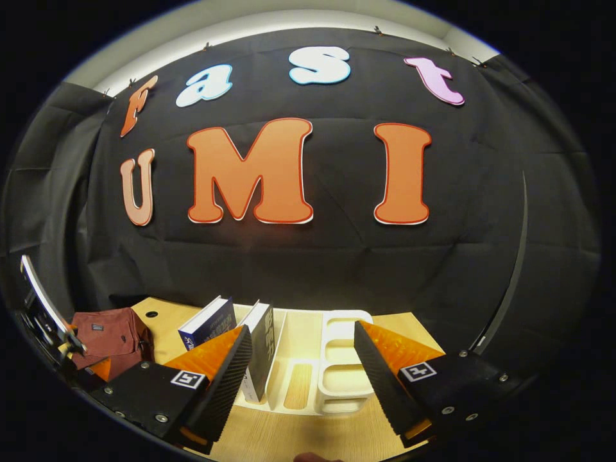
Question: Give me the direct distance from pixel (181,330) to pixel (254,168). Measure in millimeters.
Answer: 428 mm

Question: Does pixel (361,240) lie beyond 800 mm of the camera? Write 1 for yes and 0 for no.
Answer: 0

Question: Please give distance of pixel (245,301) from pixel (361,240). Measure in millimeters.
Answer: 424 mm

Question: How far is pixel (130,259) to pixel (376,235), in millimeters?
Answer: 926 mm

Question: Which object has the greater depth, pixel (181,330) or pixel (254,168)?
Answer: pixel (254,168)

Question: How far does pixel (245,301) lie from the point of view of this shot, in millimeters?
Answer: 615 mm

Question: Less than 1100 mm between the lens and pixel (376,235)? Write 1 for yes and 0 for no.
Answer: 1

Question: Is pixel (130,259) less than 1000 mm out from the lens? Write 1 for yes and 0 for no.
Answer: 1

